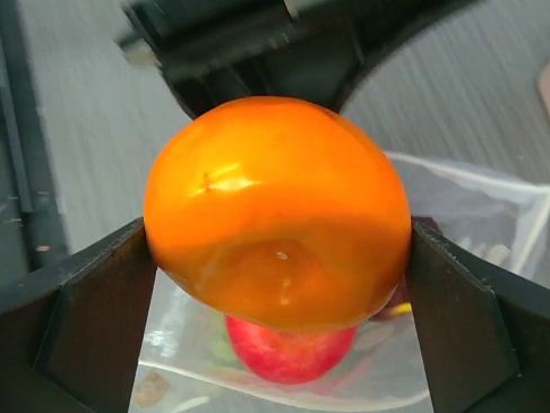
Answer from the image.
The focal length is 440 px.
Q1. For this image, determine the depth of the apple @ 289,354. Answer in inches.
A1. 9.1 inches.

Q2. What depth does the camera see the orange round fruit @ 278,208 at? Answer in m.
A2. 0.110 meters.

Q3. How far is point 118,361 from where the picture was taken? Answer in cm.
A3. 11.5 centimeters.

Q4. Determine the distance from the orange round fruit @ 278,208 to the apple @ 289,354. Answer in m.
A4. 0.141 meters.

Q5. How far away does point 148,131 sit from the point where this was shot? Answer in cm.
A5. 44.1 centimeters.

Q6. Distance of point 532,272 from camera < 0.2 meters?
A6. No.

